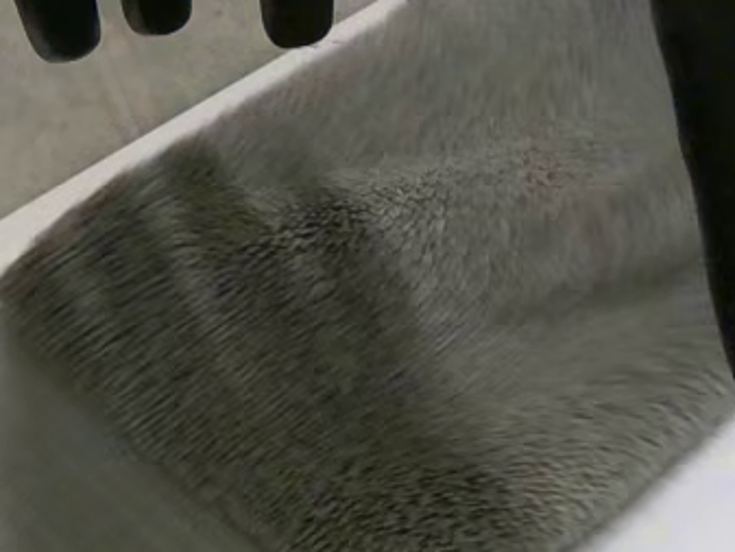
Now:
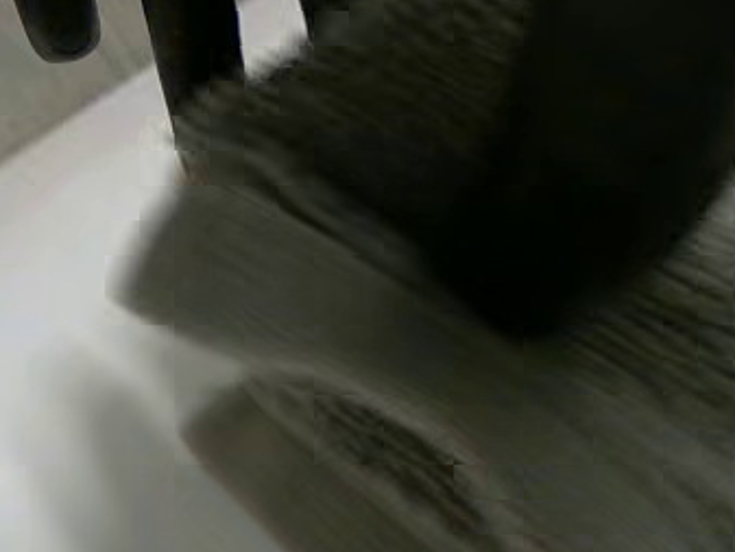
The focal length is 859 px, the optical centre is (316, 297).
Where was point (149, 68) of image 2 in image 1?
[152, 134]
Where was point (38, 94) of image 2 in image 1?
[53, 151]
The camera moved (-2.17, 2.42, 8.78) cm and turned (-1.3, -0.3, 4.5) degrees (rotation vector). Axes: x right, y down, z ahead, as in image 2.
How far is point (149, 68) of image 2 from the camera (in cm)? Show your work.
In image 1: (152, 134)
Lens distortion: small
Without the rotation = (152, 134) rotated by (1.3, 0.3, -4.5) degrees = (143, 127)
Disparity in y = 127 - 68 = 59 px
Pixels from centre = 127 - 297 = -170 px
Depth = (focal length × move down - pixels from centre × move ahead) / disparity = (859 × 2.42 - (-170) × 8.78) / 59 = (2078.78 - (-1492.6)) / 59 = 3571.38 / 59 = 60.5 cm
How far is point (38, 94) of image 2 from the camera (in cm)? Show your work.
In image 1: (53, 151)
Lens distortion: small
Without the rotation = (53, 151) rotated by (1.3, 0.3, -4.5) degrees = (45, 152)
Disparity in y = 152 - 94 = 58 px
Pixels from centre = 152 - 297 = -145 px
Depth = (focal length × move down - pixels from centre × move ahead) / disparity = (859 × 2.42 - (-145) × 8.78) / 58 = (2078.78 - (-1273.1)) / 58 = 3351.88 / 58 = 57.8 cm
